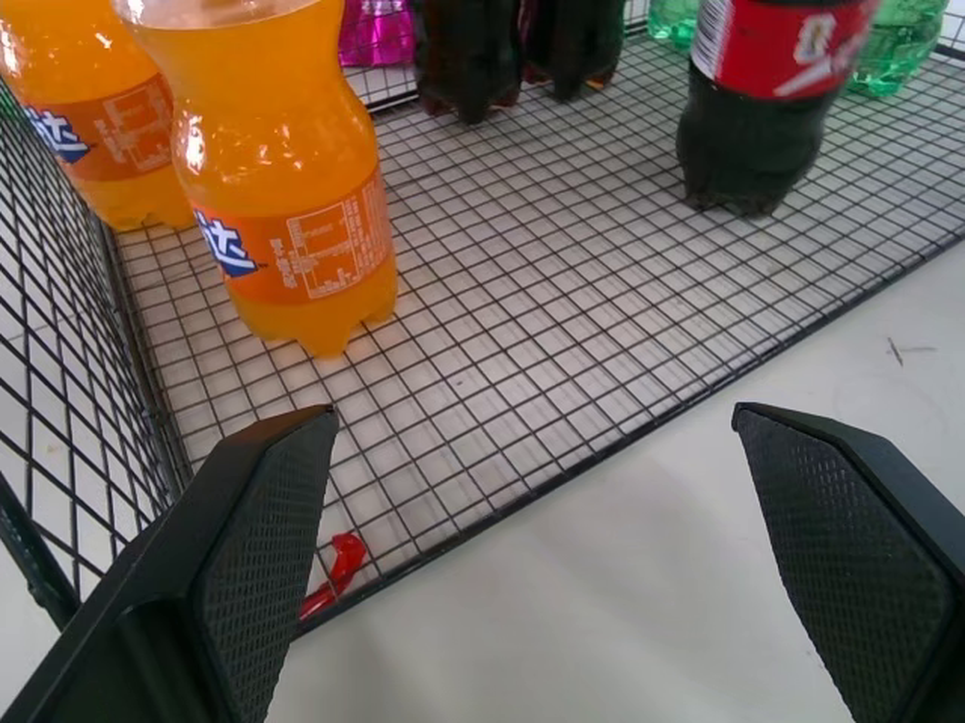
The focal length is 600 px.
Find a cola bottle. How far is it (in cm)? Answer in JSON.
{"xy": [772, 61], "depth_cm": 21.1}
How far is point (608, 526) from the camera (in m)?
0.18
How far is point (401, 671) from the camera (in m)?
0.15
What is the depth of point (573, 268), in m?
0.26
